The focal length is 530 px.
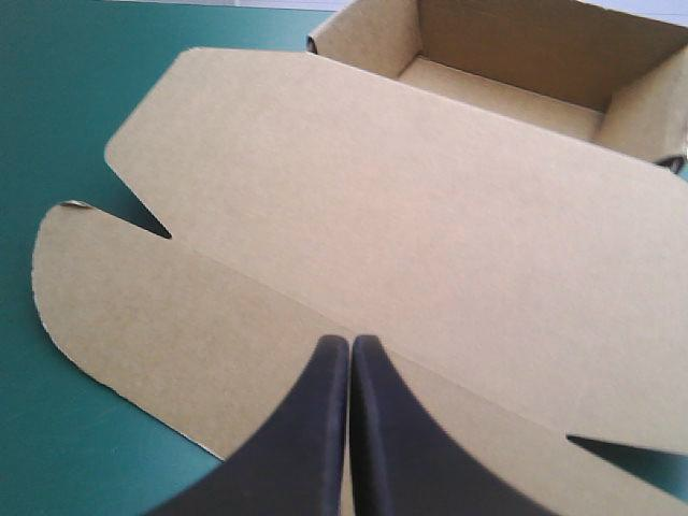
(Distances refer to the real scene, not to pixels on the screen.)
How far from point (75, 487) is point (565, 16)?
52.1 centimetres

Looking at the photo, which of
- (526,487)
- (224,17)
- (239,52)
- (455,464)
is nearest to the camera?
(455,464)

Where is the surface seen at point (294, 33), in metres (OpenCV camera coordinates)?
(-0.056, -0.229, 0.613)

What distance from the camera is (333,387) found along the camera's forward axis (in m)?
0.093

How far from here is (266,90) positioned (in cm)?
40.8

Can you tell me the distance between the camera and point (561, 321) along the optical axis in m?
0.310

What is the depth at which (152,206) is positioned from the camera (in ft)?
1.258

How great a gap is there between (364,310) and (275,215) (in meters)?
0.092

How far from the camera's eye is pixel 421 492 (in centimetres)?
6.4

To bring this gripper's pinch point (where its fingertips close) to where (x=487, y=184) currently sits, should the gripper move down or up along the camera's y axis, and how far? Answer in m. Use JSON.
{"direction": "up", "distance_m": 0.064}

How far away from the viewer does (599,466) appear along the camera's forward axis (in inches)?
10.90

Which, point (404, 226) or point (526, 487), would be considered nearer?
point (526, 487)

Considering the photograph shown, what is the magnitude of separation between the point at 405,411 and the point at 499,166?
0.293 metres

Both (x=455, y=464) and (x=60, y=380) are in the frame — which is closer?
(x=455, y=464)

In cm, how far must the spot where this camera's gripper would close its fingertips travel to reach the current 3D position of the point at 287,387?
20.7

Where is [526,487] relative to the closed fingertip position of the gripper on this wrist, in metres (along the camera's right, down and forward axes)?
(0.093, 0.099, 0.154)

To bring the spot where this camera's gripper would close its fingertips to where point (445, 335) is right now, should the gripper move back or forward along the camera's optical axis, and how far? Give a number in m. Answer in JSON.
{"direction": "forward", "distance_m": 0.193}

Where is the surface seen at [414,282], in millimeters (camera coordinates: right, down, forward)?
(45, 31, 332)

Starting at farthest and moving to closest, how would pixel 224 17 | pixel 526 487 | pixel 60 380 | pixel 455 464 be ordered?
pixel 224 17, pixel 60 380, pixel 526 487, pixel 455 464

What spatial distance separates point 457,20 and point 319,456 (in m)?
0.549

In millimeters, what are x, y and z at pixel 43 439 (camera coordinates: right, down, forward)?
(-172, 119, 308)

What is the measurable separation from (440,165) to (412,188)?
2.6 cm

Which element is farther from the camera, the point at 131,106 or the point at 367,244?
the point at 131,106

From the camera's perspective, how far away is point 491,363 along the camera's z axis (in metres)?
0.306

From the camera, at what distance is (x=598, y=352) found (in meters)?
0.301

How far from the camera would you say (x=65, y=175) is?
17.64 inches

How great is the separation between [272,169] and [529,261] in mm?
184
